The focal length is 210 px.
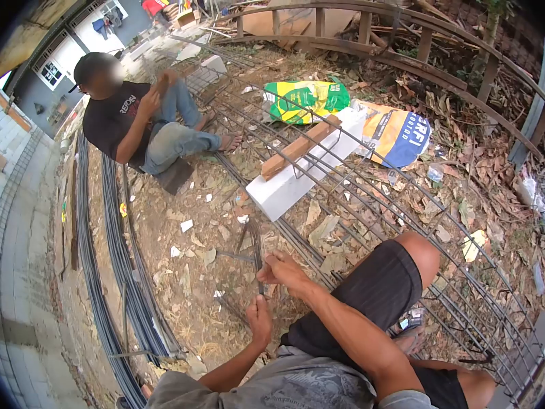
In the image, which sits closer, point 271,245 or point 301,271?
point 301,271

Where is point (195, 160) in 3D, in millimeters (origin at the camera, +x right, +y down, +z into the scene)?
(-446, -259, 1148)

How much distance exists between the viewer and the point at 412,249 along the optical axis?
1.022ft

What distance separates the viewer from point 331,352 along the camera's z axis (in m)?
0.375

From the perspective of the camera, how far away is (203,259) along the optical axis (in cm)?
89.7

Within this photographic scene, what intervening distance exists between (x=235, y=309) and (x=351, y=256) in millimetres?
507

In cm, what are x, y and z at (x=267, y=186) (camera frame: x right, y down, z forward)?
(-1.7, -6.3, 73.2)

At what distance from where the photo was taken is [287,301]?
2.460 feet

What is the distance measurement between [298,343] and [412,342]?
0.459 metres

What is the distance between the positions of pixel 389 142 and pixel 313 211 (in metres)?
0.504

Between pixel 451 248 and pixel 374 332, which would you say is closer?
pixel 374 332

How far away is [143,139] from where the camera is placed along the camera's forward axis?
84.7cm

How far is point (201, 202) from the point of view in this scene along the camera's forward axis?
41.47 inches

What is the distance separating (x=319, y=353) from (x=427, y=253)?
0.322 m

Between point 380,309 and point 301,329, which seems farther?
point 301,329

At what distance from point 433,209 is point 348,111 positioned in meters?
0.547

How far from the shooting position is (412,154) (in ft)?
2.580

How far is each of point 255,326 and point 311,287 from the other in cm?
21.2

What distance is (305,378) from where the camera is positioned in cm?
27.3

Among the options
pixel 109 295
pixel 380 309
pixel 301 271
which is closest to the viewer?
pixel 380 309

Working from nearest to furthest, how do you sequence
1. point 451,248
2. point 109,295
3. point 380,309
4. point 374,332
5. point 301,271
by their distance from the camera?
point 374,332, point 380,309, point 301,271, point 451,248, point 109,295

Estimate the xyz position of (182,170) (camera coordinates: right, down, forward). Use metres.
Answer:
(-0.489, -0.188, 1.057)

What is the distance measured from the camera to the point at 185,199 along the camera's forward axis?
1.073 meters
